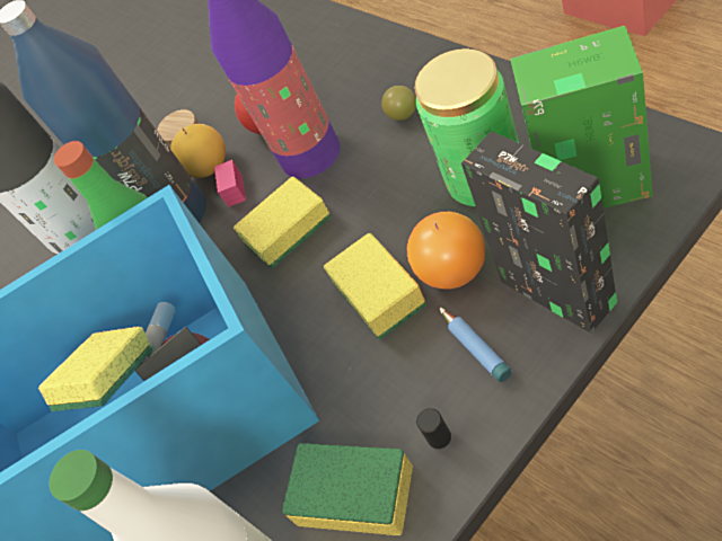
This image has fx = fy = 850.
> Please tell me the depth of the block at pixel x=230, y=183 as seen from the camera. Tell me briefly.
980 mm, roughly.
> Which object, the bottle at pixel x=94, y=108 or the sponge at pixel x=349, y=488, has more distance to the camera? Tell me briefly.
Farther: the bottle
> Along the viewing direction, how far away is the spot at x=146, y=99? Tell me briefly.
I'd estimate 1174 mm.
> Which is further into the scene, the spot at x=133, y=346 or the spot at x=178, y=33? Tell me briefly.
Farther: the spot at x=178, y=33
